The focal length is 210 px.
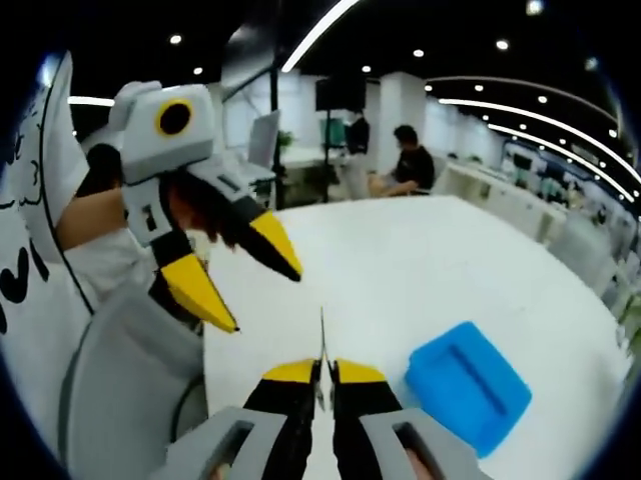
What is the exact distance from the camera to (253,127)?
0.850 metres

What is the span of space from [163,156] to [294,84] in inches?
172.57

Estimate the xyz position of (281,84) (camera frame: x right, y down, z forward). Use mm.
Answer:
(-783, -3254, 3049)

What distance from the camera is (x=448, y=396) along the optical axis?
20.0 centimetres

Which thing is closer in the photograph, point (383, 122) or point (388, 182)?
point (388, 182)

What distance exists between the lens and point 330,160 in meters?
2.008

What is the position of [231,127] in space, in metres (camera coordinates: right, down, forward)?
(-1.848, -2.581, 3.472)

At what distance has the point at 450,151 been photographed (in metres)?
4.146

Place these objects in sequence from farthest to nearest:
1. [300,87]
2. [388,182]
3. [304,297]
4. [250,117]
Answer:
[250,117] → [300,87] → [388,182] → [304,297]

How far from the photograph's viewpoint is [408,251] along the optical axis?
507 mm

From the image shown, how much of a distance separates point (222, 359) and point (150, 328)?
0.377 ft

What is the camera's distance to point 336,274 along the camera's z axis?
1.418 ft

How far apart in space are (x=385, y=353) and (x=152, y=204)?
31.7 cm

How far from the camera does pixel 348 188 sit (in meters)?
2.268

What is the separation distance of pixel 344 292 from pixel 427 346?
0.627 feet

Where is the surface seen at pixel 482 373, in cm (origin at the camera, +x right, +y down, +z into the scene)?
(23.0, 17.2, 20.6)

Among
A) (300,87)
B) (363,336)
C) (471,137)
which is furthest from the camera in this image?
(471,137)

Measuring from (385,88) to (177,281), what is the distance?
4388mm

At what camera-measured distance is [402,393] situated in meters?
0.219

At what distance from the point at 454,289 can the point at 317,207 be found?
0.532 meters

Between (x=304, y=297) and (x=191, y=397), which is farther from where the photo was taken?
(x=304, y=297)

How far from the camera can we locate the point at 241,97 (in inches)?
124.66

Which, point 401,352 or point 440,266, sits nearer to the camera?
point 401,352
